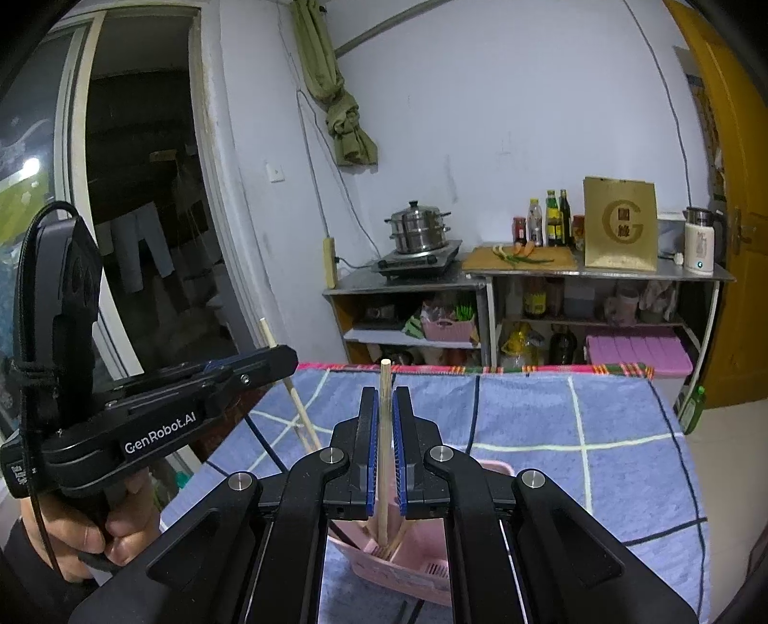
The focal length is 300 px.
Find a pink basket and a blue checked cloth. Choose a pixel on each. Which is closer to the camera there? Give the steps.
Pink basket: at (446, 330), depth ≈ 120.0 cm
Blue checked cloth: at (604, 436), depth ≈ 30.6 cm
Compare the depths: 30.6 < 120.0
Closer: blue checked cloth
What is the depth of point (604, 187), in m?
0.680
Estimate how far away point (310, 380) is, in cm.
62.1
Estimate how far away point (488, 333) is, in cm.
112.8
